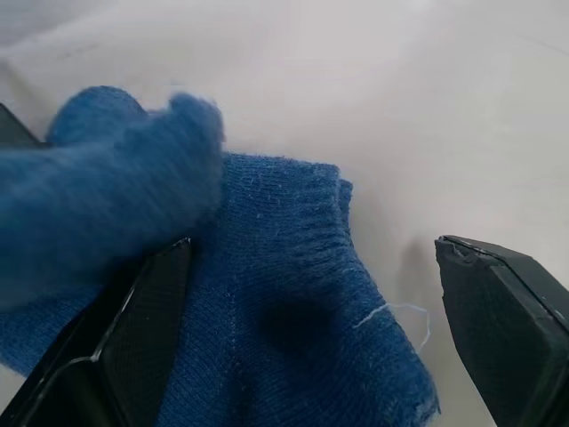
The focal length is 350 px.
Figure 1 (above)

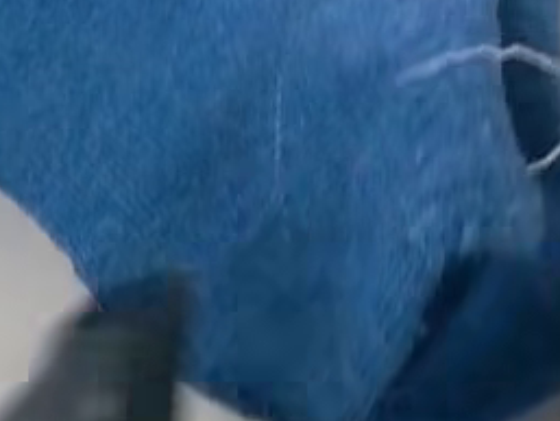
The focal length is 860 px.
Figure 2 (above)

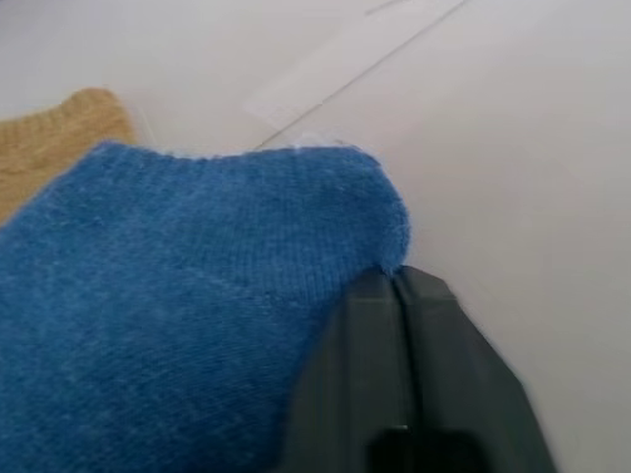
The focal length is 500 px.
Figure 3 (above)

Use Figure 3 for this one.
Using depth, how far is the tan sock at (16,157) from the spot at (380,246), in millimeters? 135
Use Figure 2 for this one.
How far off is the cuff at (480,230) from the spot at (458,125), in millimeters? 13
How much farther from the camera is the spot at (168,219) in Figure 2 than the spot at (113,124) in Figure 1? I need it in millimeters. 38
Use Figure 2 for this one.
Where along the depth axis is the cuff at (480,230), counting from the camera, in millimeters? 86
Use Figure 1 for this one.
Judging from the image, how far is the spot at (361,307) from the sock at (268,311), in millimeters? 24
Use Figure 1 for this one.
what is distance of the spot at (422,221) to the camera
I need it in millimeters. 123
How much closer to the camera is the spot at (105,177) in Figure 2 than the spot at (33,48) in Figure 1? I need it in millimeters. 27
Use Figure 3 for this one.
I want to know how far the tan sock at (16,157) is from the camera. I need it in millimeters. 168
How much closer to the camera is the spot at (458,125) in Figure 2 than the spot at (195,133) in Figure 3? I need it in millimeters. 54
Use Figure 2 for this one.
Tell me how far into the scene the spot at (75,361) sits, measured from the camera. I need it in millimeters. 78
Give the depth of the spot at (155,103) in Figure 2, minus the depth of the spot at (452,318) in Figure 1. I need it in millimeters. 48
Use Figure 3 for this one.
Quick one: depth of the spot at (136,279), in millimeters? 100
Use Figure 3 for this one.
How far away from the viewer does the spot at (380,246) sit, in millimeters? 99
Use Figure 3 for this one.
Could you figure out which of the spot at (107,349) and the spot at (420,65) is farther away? spot at (420,65)
